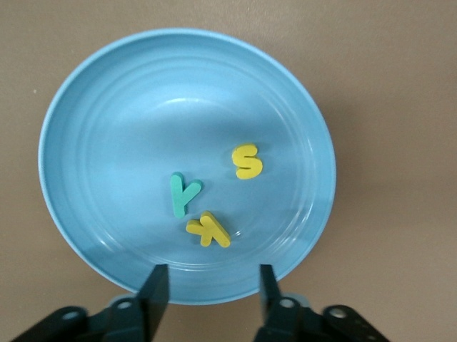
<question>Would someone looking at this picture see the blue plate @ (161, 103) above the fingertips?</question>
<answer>Yes.</answer>
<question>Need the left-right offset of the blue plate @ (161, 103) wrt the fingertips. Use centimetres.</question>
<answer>3.7 cm left.</answer>
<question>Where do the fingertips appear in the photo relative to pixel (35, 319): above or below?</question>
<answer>Above.</answer>
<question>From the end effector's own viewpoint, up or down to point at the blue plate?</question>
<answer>Up.</answer>
